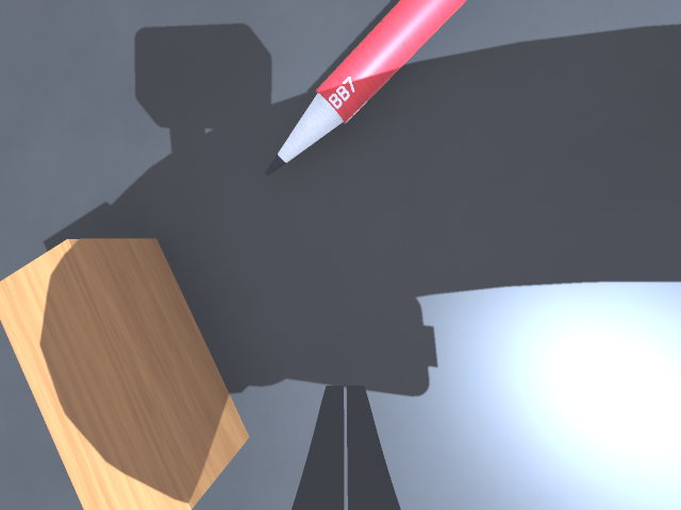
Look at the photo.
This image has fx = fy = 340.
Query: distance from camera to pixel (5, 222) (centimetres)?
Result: The range from the camera to pixel (5, 222) is 18.1 cm.
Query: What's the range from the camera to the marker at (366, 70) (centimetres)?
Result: Measured from the camera, the marker at (366, 70) is 12.4 cm away.
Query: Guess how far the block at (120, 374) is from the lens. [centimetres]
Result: The z-distance from the camera to the block at (120, 374) is 11.9 cm.
